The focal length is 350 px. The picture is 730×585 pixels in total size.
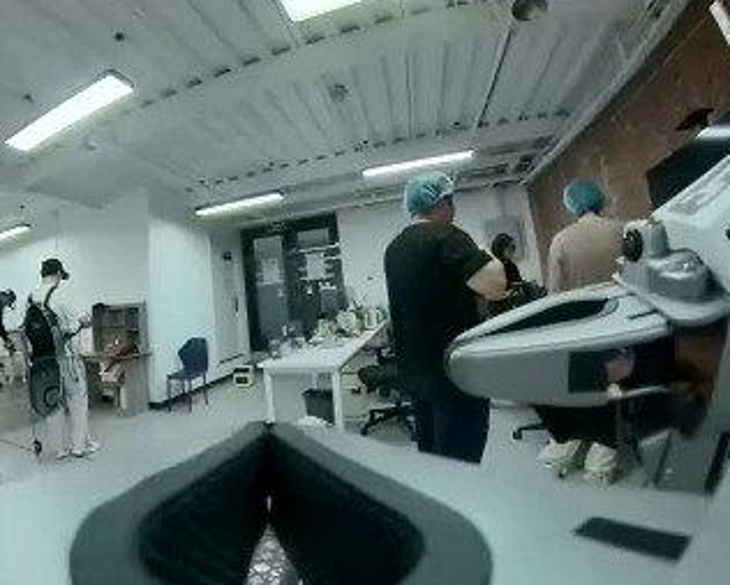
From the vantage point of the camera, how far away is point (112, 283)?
3.47 metres

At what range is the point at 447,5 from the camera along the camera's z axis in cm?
182.9

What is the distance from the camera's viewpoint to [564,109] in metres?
3.57

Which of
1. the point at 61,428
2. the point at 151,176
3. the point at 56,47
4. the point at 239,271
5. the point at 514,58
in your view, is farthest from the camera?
the point at 239,271

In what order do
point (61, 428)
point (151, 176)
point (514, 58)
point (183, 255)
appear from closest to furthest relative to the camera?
point (61, 428) < point (514, 58) < point (151, 176) < point (183, 255)

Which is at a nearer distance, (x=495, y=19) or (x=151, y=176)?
(x=495, y=19)

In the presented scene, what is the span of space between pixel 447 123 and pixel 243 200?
2.43 metres

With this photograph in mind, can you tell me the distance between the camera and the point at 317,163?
12.797 ft

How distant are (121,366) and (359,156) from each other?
3.58 meters

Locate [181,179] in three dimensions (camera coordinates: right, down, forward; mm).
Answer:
(-2215, -1399, 3696)

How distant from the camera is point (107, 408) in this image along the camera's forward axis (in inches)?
128.89

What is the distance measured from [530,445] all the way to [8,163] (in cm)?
533.5

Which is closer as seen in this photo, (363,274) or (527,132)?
(527,132)

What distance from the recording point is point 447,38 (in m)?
1.93

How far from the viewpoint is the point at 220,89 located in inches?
80.28

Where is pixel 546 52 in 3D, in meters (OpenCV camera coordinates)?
(1.600, -1.856, 2.458)

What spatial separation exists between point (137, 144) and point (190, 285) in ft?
6.83

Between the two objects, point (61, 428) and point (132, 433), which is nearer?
point (61, 428)

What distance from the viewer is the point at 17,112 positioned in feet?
5.18

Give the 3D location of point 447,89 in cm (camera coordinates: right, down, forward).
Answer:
(81.0, -175.6, 286.0)

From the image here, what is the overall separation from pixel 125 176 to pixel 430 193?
144.25 inches

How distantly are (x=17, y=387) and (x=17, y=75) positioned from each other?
3643 mm

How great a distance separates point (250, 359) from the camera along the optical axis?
17.157ft
